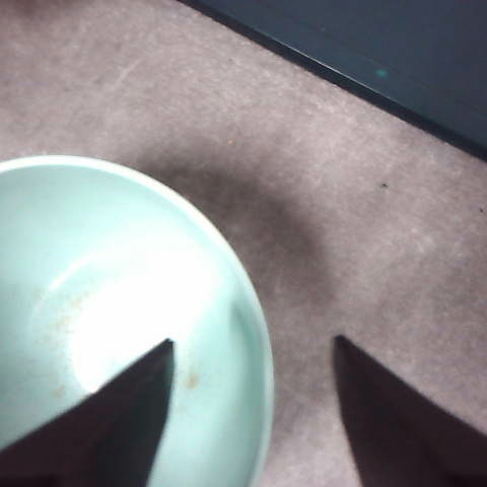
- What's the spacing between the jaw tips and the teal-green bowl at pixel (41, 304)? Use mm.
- 92 mm.
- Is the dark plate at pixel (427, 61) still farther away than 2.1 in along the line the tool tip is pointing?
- Yes.
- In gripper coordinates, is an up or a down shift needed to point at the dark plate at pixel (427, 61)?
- Up.
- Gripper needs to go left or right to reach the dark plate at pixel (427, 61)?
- Right.
